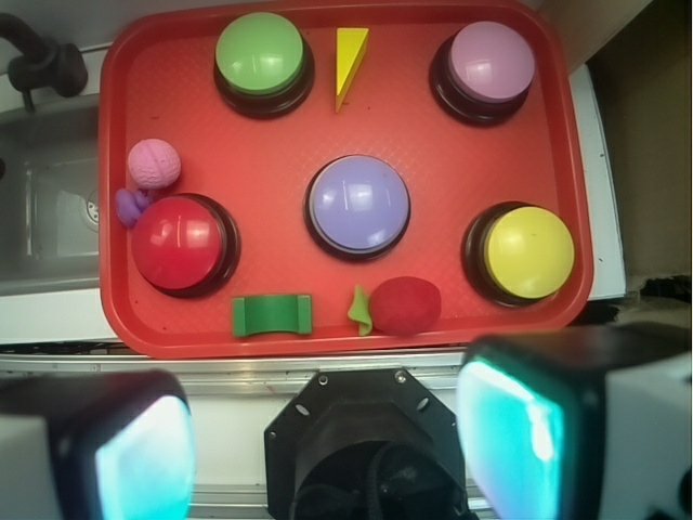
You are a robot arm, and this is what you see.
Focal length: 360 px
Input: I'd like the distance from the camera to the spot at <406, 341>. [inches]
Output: ~11.3 in
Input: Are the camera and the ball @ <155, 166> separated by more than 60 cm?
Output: nope
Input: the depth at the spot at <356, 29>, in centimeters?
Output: ~29.3 cm
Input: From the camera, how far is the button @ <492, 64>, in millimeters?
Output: ~282 mm
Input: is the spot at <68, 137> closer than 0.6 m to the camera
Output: yep
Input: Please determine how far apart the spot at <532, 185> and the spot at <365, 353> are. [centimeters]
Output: ~20.8 cm
